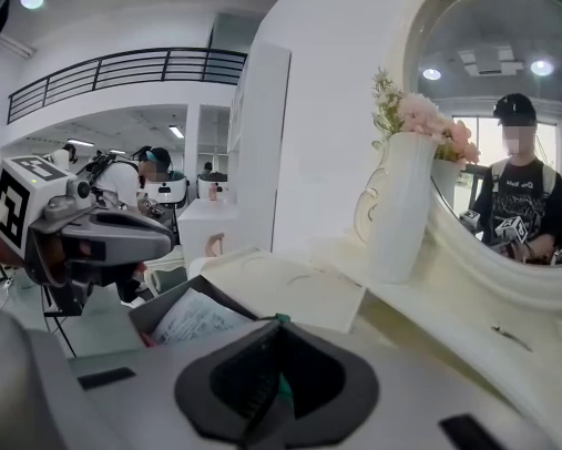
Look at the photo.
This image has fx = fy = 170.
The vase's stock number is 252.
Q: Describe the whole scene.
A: A gripper is in the foreground of a bright white room, facing a cream vanity with a mirror and a vase of pink and white flowers. A person in a black cap is reflected in the mirror, and another gripper with black and white markers is on the left. Other people are in the background, below a balcony with a black railing.
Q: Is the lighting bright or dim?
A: Bright indoor lighting
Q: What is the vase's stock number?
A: 252
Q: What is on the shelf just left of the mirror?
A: A white vase with flowers
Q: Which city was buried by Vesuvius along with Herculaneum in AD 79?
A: Pompeii
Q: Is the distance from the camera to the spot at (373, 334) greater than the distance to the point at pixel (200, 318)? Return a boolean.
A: true
